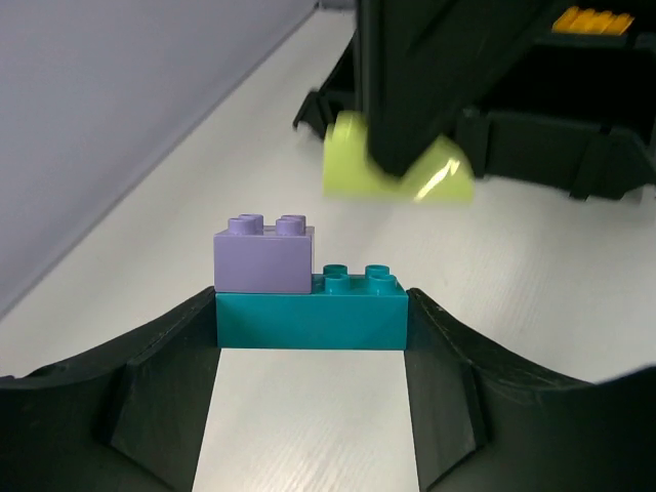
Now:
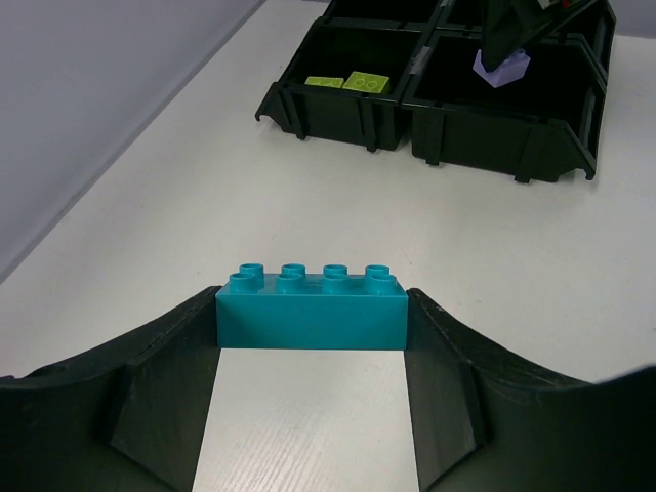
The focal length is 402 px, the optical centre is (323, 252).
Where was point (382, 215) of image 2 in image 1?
[419, 230]
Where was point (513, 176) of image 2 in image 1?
[568, 192]
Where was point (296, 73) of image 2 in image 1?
[336, 81]
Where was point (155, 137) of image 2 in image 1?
[196, 145]
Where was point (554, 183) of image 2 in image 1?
[616, 201]
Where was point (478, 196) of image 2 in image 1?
[526, 213]
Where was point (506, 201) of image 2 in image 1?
[559, 219]
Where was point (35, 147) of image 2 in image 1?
[83, 151]
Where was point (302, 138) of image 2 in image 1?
hidden
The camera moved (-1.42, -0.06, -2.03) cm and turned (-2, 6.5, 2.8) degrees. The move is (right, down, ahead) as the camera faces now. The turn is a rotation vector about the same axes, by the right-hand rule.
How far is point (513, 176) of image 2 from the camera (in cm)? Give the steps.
In image 1: (568, 192)
Lens distortion: small
Corrected for the turn = (568, 192) rotated by (2, -6.5, -2.8) degrees = (507, 171)
Shift in x = 507 - 513 = -6 px, too small to triangulate
Estimated depth ~ 40.3 cm
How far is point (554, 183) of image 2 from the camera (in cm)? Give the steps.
In image 1: (616, 201)
Lens distortion: small
Corrected for the turn = (616, 201) rotated by (2, -6.5, -2.8) degrees = (550, 178)
Shift in y = 178 - 183 = -5 px, too small to triangulate
Estimated depth ~ 39.1 cm
